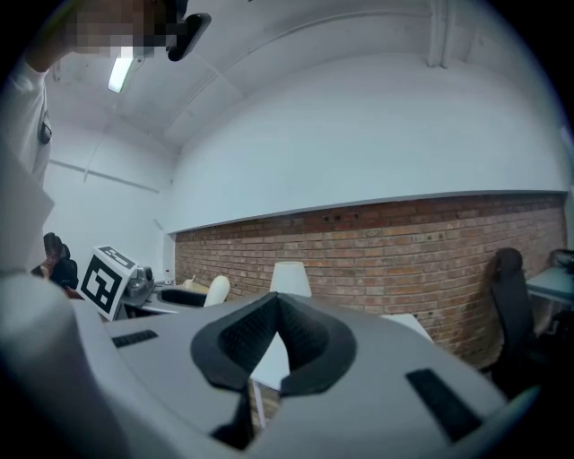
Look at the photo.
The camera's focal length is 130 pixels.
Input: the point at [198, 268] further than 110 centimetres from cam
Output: Yes
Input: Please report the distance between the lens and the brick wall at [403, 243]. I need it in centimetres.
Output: 63.0
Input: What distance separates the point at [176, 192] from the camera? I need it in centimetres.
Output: 170.4
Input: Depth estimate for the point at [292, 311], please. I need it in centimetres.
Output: 8.8
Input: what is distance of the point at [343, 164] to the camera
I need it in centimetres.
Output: 71.2
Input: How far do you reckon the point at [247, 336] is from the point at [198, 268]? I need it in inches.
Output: 67.5
